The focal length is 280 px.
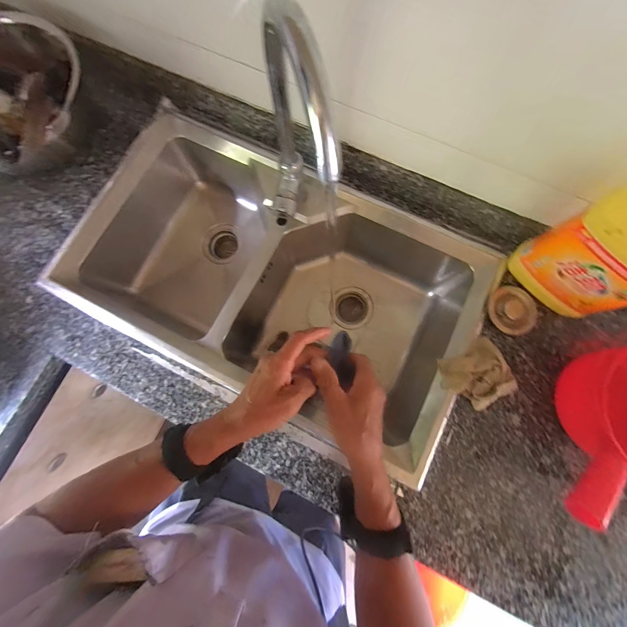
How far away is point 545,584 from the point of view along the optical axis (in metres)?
0.419

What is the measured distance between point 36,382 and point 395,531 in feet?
2.027

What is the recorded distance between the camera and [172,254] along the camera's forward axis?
71.7 centimetres

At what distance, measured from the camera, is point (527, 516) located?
0.439 m

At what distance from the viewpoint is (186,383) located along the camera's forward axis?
0.489 metres

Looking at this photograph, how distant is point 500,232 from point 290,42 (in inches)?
18.59

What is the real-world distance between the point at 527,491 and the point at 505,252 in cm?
40.6

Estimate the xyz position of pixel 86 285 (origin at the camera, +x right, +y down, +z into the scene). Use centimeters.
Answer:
(-46.8, -5.9, 57.4)

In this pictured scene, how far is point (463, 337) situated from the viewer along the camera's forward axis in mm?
500

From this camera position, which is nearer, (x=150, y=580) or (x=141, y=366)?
(x=150, y=580)

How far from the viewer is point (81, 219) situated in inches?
21.43

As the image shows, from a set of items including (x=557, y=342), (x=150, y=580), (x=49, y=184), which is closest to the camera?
(x=150, y=580)

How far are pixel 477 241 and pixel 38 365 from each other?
83.6 centimetres

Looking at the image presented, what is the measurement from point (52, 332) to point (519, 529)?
856mm

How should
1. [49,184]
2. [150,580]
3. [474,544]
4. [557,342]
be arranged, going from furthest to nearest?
[49,184]
[557,342]
[474,544]
[150,580]

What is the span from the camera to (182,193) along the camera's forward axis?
0.685 m

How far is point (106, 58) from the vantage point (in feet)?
1.853

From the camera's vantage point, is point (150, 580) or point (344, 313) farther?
point (344, 313)

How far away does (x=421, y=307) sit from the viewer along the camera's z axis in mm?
683

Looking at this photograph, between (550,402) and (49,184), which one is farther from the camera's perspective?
(49,184)

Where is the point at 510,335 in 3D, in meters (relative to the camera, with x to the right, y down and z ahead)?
(0.354, 0.039, 0.499)

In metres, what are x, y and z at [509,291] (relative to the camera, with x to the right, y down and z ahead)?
(0.346, -0.038, 0.490)

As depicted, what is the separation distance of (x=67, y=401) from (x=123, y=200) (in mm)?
447
